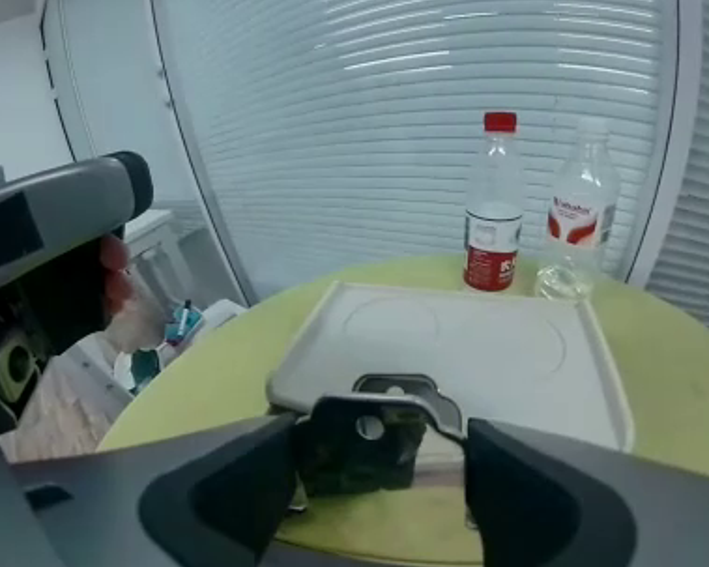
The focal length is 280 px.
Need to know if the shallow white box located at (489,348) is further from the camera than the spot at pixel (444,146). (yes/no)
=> no
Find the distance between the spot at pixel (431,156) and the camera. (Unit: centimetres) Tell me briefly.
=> The distance from the camera to the spot at pixel (431,156) is 46.0 centimetres.
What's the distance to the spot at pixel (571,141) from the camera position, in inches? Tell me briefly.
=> Looking through the camera, the spot at pixel (571,141) is about 12.7 inches away.
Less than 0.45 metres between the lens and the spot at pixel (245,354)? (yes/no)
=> yes
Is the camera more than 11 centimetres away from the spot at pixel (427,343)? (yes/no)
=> yes
